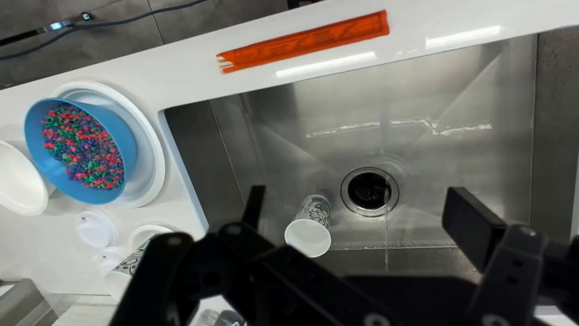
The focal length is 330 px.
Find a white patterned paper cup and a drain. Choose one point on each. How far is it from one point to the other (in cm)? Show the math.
White patterned paper cup: pixel (308, 237), depth ≈ 63.3 cm
Drain: pixel (368, 189), depth ≈ 67.3 cm
Offset in the image plane ≈ 15.2 cm
Depth offset = 67.3 - 63.3 = 4.0 cm
Distance = √(offset in the image plane² + depth offset²) = √(15.2² + 4.0²) = 15.7 cm
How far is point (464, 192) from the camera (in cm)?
15.0
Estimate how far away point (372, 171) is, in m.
0.649
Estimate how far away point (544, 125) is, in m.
0.529
